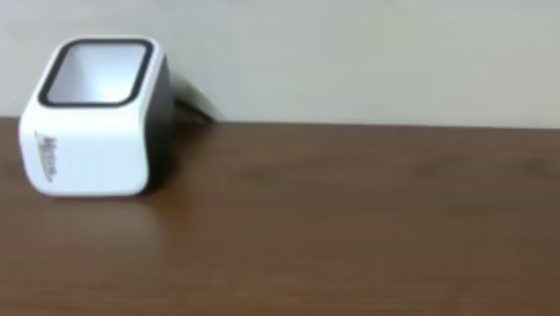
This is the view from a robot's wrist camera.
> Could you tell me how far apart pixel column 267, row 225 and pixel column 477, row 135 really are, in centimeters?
22 cm
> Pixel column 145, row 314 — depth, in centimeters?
39 cm
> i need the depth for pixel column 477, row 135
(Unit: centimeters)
58 cm
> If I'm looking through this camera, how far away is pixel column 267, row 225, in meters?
0.47 m
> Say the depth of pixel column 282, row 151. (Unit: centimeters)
58 cm
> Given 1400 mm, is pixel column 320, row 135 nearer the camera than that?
yes
